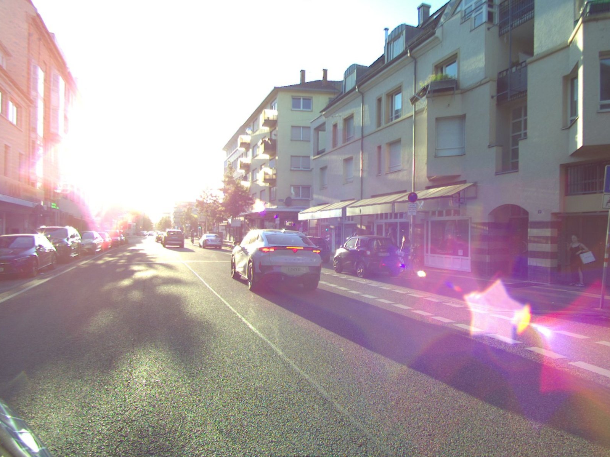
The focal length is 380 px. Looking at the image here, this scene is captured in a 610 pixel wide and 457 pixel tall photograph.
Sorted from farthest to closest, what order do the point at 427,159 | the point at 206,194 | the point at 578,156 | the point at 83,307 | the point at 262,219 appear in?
1. the point at 206,194
2. the point at 262,219
3. the point at 427,159
4. the point at 578,156
5. the point at 83,307

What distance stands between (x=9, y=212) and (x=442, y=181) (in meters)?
23.7

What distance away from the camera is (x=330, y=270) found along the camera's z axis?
9.29 metres

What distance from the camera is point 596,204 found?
11116 millimetres

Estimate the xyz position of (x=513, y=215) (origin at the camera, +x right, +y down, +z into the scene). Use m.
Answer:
(8.45, -0.52, 15.26)

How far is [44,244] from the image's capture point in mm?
14903

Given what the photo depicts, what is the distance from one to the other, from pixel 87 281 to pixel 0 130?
15.7m

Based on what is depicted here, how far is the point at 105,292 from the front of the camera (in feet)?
31.6

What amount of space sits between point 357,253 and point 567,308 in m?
6.95

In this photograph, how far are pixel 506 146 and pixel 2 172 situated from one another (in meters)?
26.4

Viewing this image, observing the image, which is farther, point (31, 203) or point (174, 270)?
point (31, 203)

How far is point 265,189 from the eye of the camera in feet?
143

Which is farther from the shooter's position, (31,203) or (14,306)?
(31,203)

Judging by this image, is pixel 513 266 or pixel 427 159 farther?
pixel 427 159

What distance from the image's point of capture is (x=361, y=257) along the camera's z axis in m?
14.1

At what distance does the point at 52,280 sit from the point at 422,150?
52.1 feet

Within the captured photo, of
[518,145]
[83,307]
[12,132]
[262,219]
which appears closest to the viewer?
[83,307]

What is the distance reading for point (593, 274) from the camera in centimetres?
1239

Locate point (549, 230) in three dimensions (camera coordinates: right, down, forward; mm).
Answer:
(7975, 58, 12290)

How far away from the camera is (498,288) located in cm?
1191

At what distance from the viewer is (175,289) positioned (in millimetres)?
10211

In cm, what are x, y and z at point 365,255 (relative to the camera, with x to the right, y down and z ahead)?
(222, 97, 1386)

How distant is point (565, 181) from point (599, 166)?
3.49ft
